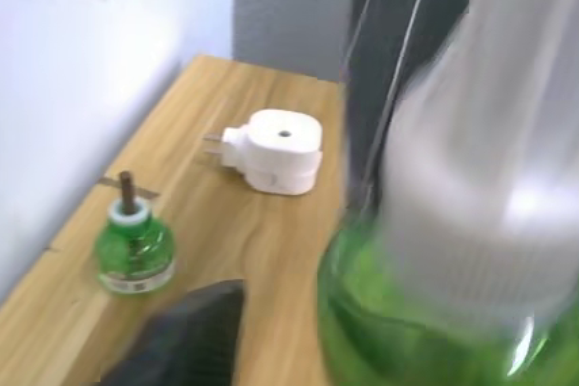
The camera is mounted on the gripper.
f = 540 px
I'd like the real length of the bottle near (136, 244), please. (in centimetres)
5.7 cm.

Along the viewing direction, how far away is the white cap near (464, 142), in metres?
0.058 m.

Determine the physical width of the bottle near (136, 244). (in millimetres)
38 mm.

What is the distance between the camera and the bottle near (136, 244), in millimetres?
299 mm.

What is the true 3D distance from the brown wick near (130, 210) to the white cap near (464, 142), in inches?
10.8 in.

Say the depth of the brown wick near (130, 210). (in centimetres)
29.5 cm.

